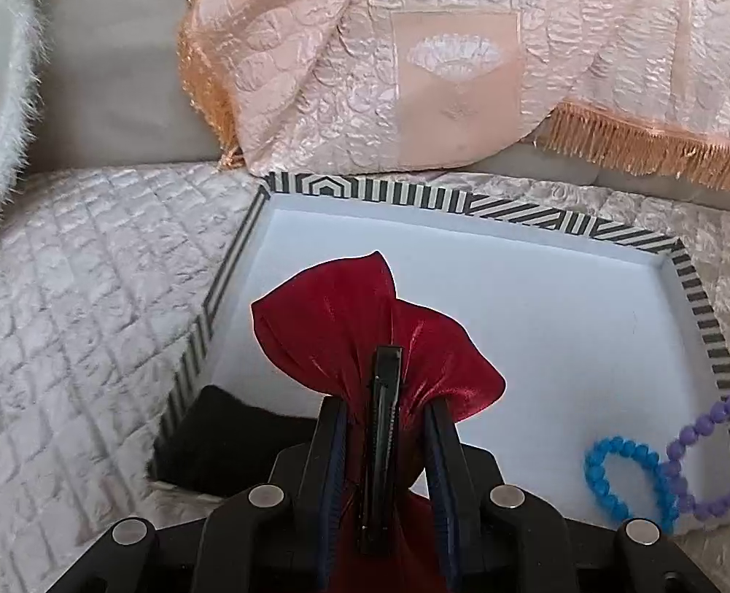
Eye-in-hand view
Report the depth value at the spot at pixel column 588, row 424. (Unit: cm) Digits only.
23.3
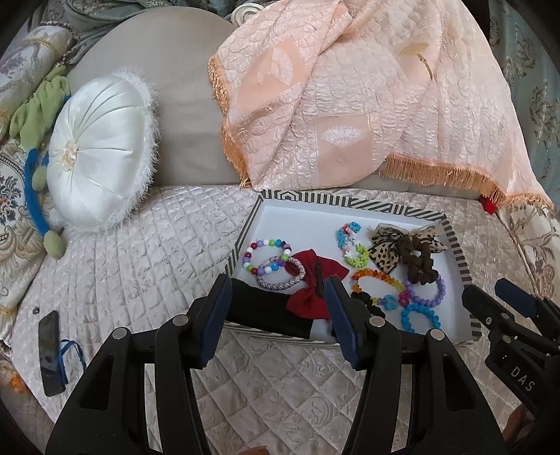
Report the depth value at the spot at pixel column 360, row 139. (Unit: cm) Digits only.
33.2
